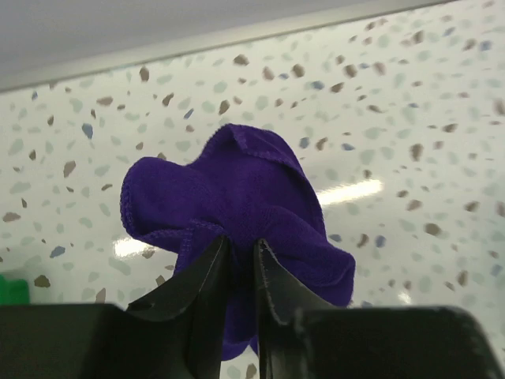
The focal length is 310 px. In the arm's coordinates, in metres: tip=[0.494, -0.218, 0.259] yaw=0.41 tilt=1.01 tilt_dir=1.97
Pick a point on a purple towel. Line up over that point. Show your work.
Purple towel: pixel (246, 189)
Where the gripper would land: (245, 244)
Gap right in the picture ~ 0.003 m
Gap up in the picture ~ 0.028 m
Picture right, in the arm's axes = (cos(yaw), sin(yaw)) = (cos(0.41), sin(0.41)) = (0.917, 0.399)
Picture up, in the arm's axes = (-sin(yaw), cos(yaw)) = (-0.399, 0.917)
Move = gap right * picture right + gap up * picture up = 0.003 * (0.917, 0.399) + 0.028 * (-0.399, 0.917) = (-0.008, 0.027) m
Target = tip + move = (0.494, -0.218) + (-0.008, 0.027) = (0.486, -0.191) m
Distance to move = sqrt((-0.008)**2 + 0.027**2) = 0.028 m
Lined up already (within 0.02 m)? 0.028 >= 0.02, so no
